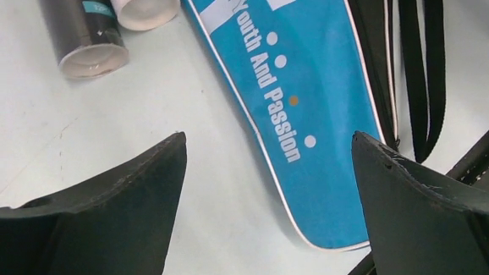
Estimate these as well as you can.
If the gripper's shell got scuffed by the white tube, which side, right or left in the camera's view, would the scuff most likely be on? -> Left
If the gripper must move toward the white tube, should it shift right or left in this view? -> Left
